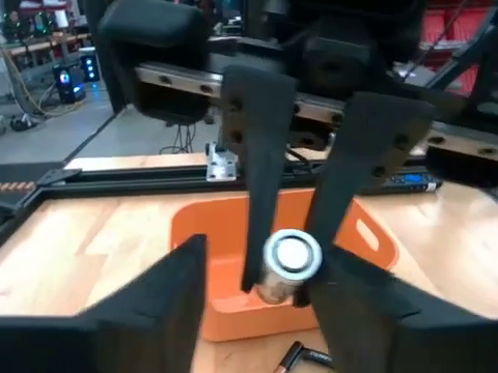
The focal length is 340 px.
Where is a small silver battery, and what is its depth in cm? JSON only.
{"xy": [292, 250], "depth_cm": 10.1}
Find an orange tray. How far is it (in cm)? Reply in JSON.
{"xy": [239, 317], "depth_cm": 28.7}
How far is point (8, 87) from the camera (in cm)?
405.0
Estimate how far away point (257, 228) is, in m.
0.118
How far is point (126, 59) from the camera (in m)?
0.142
